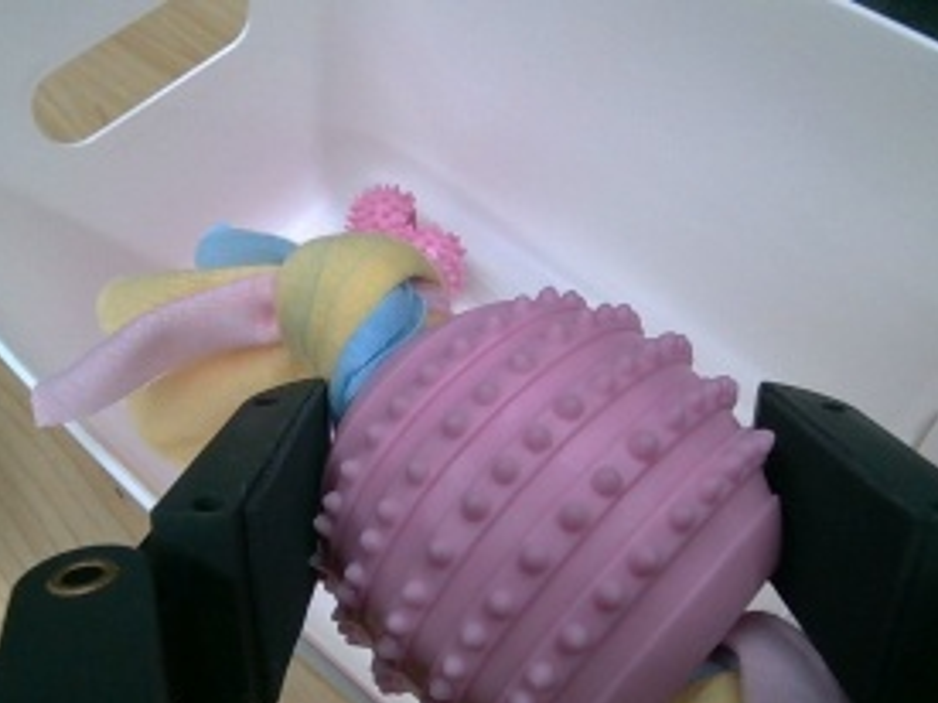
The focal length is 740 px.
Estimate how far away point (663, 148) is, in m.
0.23
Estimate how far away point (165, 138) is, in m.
0.26
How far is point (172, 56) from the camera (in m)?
0.39
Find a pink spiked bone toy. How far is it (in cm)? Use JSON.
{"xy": [547, 520], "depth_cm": 7.4}
